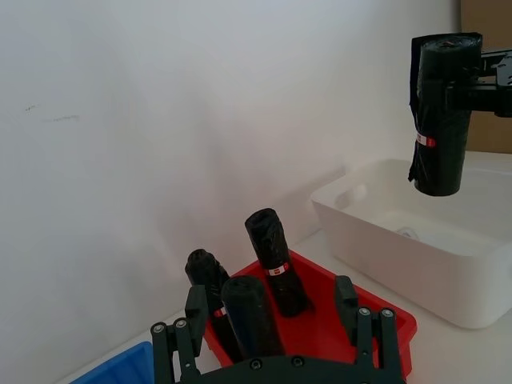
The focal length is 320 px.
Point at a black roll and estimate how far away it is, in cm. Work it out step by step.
Pixel: (252, 316)
Endpoints: (231, 324), (271, 311)
Size in pixels = sqrt((271 - 231)**2 + (324 - 311)**2) = 42 px
True size ~ 3.9 cm
Distance = focal length * true size / size in pixels = 320 * 3.9 / 42 = 29.7 cm
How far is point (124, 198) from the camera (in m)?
0.470
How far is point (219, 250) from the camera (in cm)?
56.6
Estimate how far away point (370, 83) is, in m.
0.667
